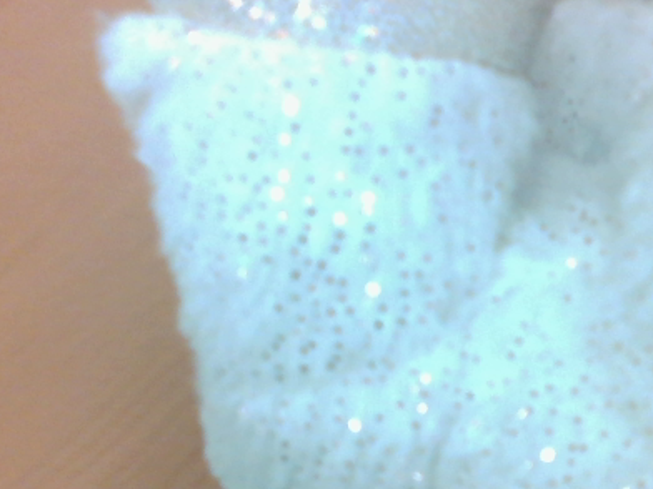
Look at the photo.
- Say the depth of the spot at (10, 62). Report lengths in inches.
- 8.5 inches
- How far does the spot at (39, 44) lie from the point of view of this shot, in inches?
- 8.5 inches
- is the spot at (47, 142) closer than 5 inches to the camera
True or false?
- false
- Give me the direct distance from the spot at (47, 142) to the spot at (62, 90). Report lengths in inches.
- 0.4 inches
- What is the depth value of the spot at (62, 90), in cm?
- 21.4 centimetres
